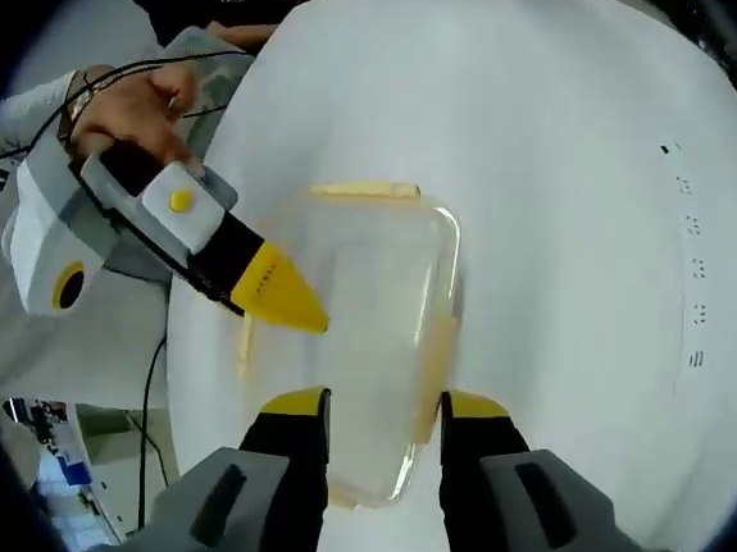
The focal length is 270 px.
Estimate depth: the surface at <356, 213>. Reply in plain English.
The depth of the surface at <356, 213> is 8.9 inches.

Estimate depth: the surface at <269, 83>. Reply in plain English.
The depth of the surface at <269, 83> is 12.3 inches.

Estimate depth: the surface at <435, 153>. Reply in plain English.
The depth of the surface at <435, 153> is 8.3 inches.

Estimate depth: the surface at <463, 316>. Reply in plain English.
The depth of the surface at <463, 316> is 7.3 inches.

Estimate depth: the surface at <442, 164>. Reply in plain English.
The depth of the surface at <442, 164> is 8.1 inches.

